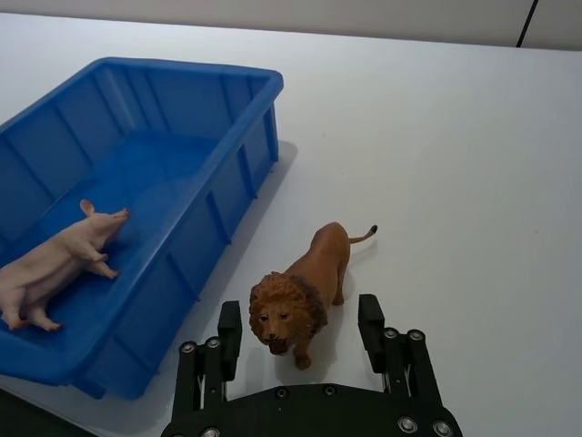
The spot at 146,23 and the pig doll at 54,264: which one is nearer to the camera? pig doll at 54,264
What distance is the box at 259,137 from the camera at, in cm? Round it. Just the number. 27
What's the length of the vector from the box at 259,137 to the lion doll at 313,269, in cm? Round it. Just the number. 13
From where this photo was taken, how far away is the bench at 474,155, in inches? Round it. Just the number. 12
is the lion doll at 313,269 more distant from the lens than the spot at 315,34 no
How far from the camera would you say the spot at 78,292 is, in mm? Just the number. 236
